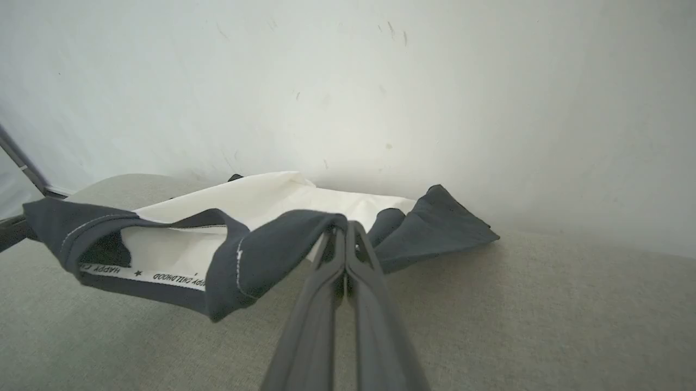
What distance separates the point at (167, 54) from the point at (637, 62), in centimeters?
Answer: roughly 67.7 centimeters
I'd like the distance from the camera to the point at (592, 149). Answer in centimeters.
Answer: Roughly 31.3 centimeters from the viewpoint.
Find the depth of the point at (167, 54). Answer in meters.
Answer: Its depth is about 0.482 meters.
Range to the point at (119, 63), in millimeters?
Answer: The camera is 549 millimeters from the point at (119, 63).
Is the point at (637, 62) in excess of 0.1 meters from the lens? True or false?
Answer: true
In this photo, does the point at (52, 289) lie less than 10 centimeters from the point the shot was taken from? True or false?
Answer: false
